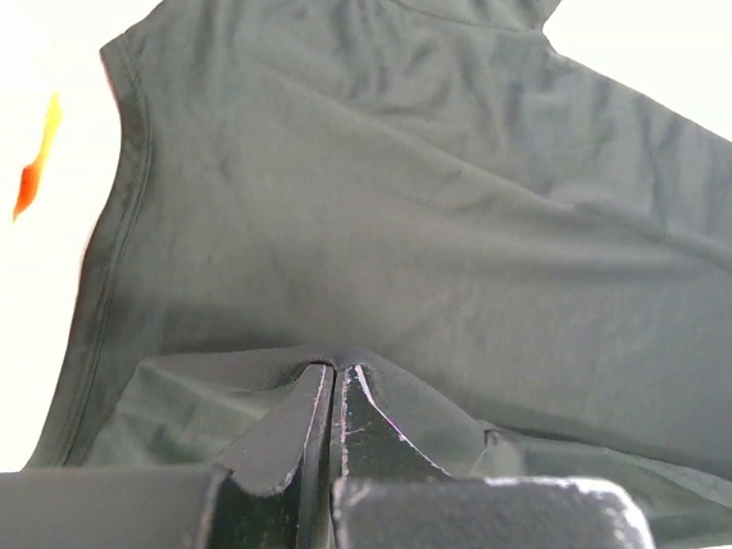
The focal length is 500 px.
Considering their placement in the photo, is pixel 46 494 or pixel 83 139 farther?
pixel 83 139

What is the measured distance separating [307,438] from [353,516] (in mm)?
57

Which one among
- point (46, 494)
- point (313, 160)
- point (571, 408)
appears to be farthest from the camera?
point (571, 408)

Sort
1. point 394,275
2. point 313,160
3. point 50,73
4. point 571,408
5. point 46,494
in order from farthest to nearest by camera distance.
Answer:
point 571,408 > point 394,275 > point 313,160 > point 50,73 > point 46,494

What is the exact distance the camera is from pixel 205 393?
25.4 centimetres

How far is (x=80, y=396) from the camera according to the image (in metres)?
0.231

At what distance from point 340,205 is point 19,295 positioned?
0.508ft

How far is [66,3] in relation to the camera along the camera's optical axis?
0.727ft

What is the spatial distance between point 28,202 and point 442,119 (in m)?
0.216

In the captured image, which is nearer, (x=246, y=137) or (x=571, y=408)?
(x=246, y=137)

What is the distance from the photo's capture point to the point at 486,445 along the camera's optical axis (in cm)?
31.9

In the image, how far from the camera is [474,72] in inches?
11.91

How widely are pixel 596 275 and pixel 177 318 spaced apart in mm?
275

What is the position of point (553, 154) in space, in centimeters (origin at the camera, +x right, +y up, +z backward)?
(12.2, 7.8, -32.8)

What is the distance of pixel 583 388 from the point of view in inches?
13.72

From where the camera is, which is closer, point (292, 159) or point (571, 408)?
point (292, 159)

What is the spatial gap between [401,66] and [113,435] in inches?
9.71

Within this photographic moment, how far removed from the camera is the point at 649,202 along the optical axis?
36.2 cm

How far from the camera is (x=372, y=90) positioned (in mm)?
278

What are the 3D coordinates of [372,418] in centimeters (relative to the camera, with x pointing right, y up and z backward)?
(0.1, -2.8, -9.6)

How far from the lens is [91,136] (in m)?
0.228

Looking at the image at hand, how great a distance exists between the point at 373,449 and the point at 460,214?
0.239m

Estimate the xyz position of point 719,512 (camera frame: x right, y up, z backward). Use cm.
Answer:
(29.1, -19.5, -40.3)
